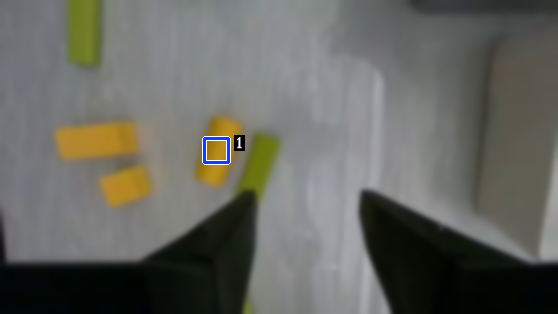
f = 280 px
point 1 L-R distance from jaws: left by 65 mm
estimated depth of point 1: 253 mm
